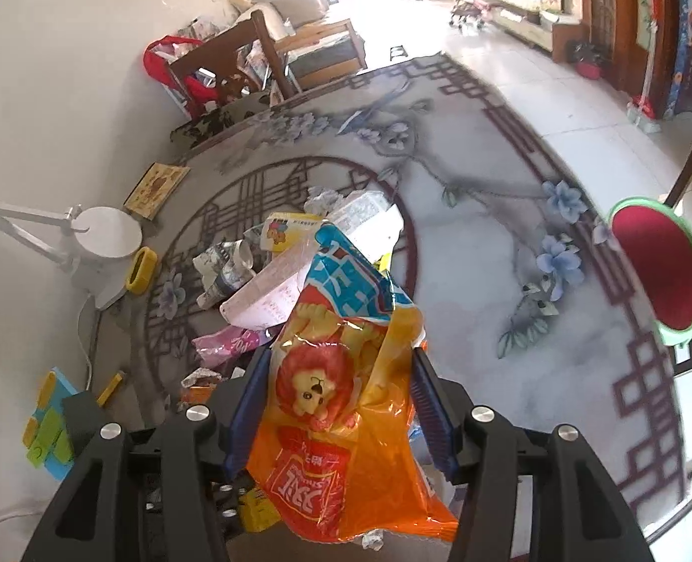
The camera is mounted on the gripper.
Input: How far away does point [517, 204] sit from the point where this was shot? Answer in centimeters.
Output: 31.9 centimeters
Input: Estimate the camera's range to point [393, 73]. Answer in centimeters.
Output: 54.5 centimeters
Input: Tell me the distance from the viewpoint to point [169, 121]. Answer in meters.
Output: 0.928 meters
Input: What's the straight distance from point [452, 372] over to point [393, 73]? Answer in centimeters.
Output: 59.9 centimeters
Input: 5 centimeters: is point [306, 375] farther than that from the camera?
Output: Yes
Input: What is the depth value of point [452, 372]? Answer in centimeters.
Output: 26.5 centimeters
